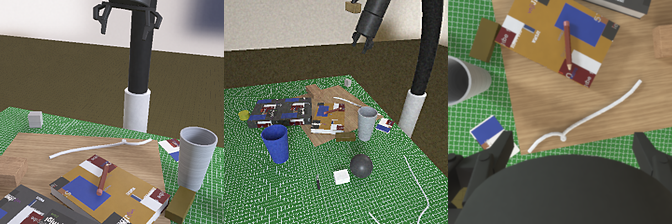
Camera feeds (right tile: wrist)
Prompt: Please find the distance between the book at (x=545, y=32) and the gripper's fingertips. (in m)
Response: 0.278 m.

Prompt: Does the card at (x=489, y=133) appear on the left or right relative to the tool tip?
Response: Left.

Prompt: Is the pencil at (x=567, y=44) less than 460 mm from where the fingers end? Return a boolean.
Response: True

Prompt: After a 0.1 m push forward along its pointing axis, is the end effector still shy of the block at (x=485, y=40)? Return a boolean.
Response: True

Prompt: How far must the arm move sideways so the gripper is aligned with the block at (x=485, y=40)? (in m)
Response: 0.155 m to the left.

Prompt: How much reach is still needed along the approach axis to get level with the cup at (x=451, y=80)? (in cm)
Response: 21.0 cm.

